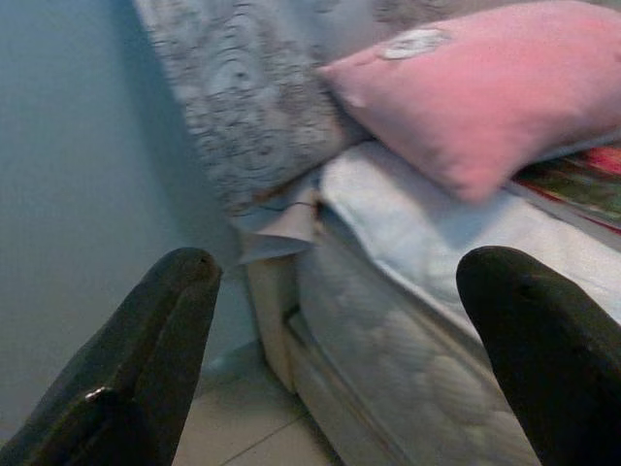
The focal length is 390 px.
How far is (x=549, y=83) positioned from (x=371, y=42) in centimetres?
22.4

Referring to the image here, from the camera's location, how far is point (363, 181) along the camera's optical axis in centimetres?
46.3

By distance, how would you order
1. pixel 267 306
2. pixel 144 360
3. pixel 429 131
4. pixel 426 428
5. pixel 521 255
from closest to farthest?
pixel 144 360 < pixel 521 255 < pixel 429 131 < pixel 426 428 < pixel 267 306

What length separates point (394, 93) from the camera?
1.322ft

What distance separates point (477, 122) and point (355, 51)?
8.68 inches

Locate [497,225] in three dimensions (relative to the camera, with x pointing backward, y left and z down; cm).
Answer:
(-37.5, -17.7, -0.4)

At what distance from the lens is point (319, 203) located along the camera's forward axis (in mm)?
515

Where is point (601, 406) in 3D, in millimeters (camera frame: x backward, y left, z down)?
(-60, -44, 27)

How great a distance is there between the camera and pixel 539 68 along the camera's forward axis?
402mm

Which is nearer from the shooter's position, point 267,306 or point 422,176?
point 422,176

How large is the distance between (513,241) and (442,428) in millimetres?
206

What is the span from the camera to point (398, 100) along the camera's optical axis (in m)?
0.398

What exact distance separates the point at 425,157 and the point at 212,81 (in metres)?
0.275

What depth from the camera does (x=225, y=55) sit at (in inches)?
18.37

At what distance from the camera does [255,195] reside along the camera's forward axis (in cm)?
52.5

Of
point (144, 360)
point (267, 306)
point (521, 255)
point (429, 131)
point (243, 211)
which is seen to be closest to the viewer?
point (144, 360)

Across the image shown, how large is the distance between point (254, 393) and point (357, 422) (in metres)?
0.382

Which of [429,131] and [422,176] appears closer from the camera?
[429,131]

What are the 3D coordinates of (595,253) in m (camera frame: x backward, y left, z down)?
(-0.322, -0.232, 0.019)

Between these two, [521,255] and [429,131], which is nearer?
[521,255]

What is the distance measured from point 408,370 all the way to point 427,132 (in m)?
0.249

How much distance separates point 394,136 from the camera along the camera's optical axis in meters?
0.407

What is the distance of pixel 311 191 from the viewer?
0.518 meters
